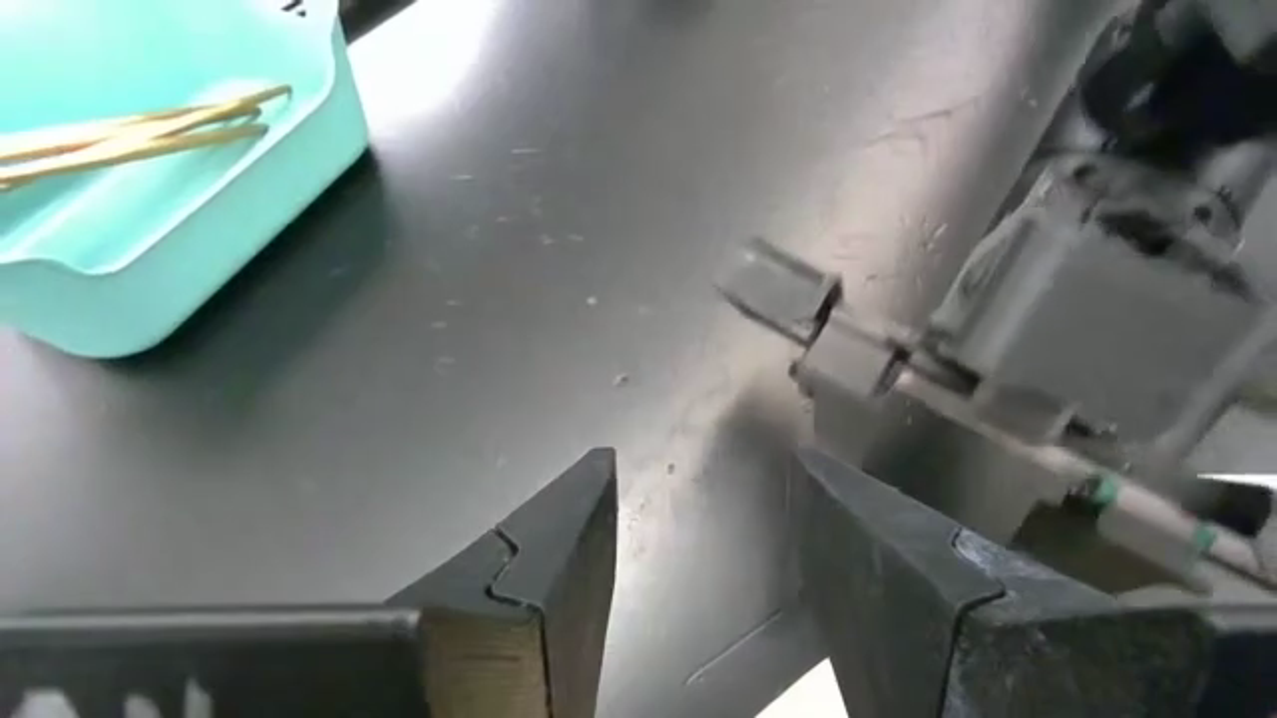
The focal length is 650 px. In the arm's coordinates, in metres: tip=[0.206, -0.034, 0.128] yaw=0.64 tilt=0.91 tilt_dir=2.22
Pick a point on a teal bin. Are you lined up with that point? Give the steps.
Teal bin: at (90, 248)
Going straight down, the gripper lands at: (679, 626)
Gap right in the picture ≈ -0.288 m
Gap up in the picture ≈ 0.176 m
Picture right, in the arm's axes = (cos(yaw), sin(yaw)) = (cos(0.64), sin(0.64)) = (0.802, 0.597)
Picture up, in the arm's axes = (-sin(yaw), cos(yaw)) = (-0.597, 0.802)
Move = gap right × picture right + gap up × picture up = -0.288 × (0.802, 0.597) + 0.176 × (-0.597, 0.802) = (-0.336, -0.031) m
Goal = tip + move = (0.206, -0.034) + (-0.336, -0.031) = (-0.130, -0.065) m
Distance to move = √((-0.336)² + (-0.031)²) = 0.337 m
Lined up (within 0.02 m)? 0.337 ≥ 0.02, so no
